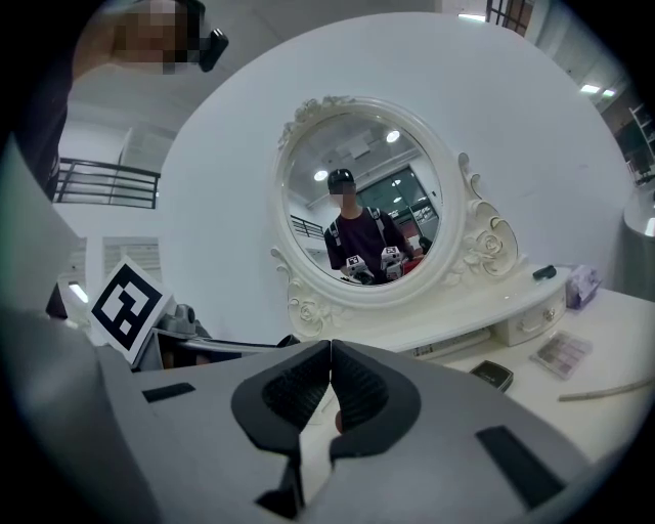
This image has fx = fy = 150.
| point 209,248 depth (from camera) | 71cm. |
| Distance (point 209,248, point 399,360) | 96cm. |
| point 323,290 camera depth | 42cm. |
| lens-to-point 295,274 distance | 47cm. |
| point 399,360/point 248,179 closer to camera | Point 399,360. |
